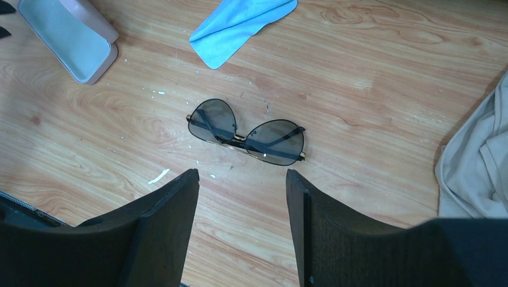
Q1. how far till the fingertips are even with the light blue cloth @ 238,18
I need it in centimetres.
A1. 23 cm

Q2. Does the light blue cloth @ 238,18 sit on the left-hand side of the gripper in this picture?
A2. yes

